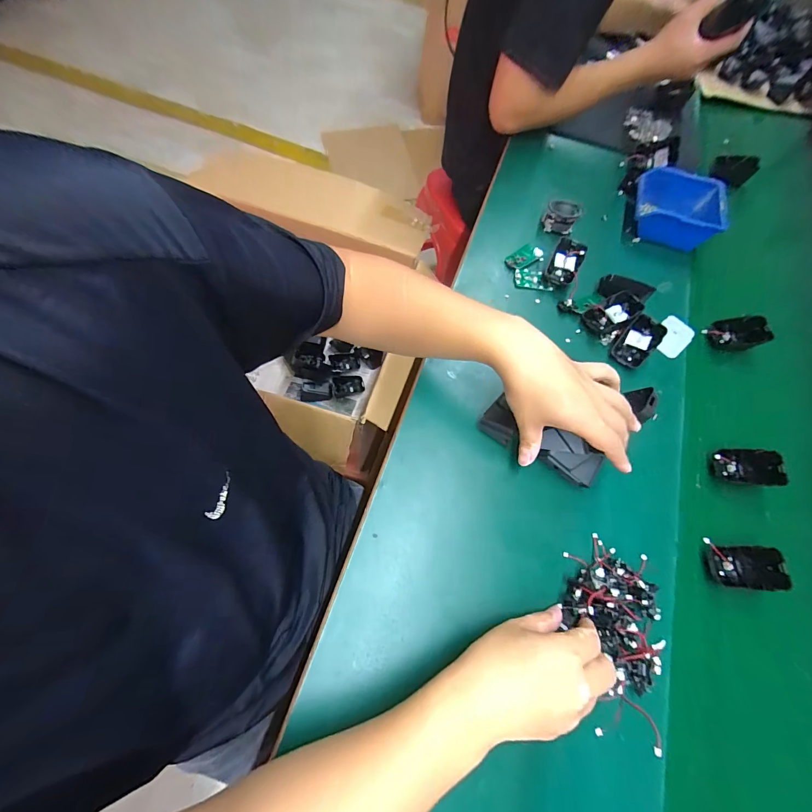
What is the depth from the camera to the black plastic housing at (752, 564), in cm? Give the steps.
Edges: (702, 565), (786, 569)
Physical span across the line of sight ~ 9.3 cm
Apparent span = sqrt((786 - 702)**2 + (569 - 565)**2) = 84 px
Focal length ~ 360 px
Distance = focal length * physical span / apparent span = 360 * 9.3 / 84 = 39.9 cm
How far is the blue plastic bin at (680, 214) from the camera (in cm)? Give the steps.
Edges: (634, 210), (727, 210)
Physical span across the line of sight ~ 14.9 cm
Apparent span = 727 - 634 = 93 px
Distance = focal length * physical span / apparent span = 360 * 14.9 / 93 = 57.7 cm
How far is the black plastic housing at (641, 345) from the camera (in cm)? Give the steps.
Edges: (655, 321), (617, 364)
Physical span across the line of sight ~ 7.8 cm
Apparent span = sqrt((655 - 617)**2 + (364 - 321)**2) = 57 px
Distance = focal length * physical span / apparent span = 360 * 7.8 / 57 = 49.3 cm
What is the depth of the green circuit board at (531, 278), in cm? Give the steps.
Edges: (513, 282), (553, 287)
Physical span across the line of sight ~ 5.9 cm
Apparent span = sqrt((553 - 513)**2 + (287 - 282)**2) = 40 px
Distance = focal length * physical span / apparent span = 360 * 5.9 / 40 = 53.1 cm
